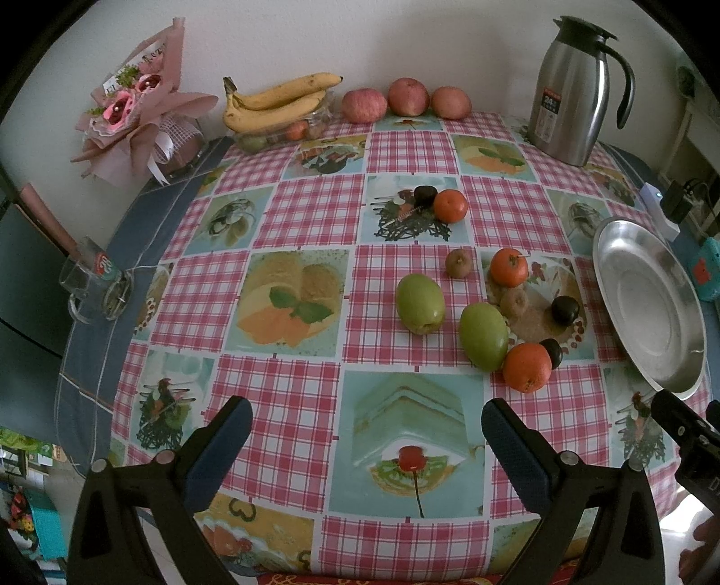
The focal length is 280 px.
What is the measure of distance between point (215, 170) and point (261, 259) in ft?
0.933

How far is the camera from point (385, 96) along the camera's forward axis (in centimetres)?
40.4

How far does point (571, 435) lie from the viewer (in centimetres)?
16.8

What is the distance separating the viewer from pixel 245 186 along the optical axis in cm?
35.6

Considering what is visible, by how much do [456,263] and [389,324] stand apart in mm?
79

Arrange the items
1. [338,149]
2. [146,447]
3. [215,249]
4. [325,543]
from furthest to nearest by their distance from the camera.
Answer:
[338,149], [215,249], [146,447], [325,543]

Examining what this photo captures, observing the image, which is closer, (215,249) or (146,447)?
(146,447)

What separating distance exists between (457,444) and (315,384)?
0.404 ft

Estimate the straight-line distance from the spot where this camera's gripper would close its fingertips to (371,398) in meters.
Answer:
0.084

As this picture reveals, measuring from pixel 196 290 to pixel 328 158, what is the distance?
25.7 centimetres

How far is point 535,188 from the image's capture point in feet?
0.957

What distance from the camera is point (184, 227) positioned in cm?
34.2

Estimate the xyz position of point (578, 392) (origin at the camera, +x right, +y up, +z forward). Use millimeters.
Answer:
(189, -67, 184)

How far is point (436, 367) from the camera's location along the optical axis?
0.215 metres

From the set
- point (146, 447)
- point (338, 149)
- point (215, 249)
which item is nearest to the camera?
point (146, 447)

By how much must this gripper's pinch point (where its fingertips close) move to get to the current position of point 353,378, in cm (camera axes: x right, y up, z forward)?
(-0.9, -1.5, 8.8)

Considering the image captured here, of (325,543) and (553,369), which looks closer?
(325,543)

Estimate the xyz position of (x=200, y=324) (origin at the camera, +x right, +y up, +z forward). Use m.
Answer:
(-0.176, -0.008, 0.260)

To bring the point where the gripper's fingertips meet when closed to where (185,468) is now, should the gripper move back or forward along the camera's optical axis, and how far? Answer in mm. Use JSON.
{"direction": "back", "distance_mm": 73}

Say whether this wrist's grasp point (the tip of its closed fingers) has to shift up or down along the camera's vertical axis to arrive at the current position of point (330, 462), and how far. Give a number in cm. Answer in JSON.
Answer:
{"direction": "down", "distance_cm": 7.5}

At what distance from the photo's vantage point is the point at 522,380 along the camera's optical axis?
175mm

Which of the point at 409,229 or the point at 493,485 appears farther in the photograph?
the point at 409,229

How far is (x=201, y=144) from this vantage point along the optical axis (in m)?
0.450

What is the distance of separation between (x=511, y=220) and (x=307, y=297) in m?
0.242

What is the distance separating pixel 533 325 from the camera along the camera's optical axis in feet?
0.716

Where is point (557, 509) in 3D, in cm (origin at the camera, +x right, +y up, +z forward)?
(4.8, -4.8, 4.3)

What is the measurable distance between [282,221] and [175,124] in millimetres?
340
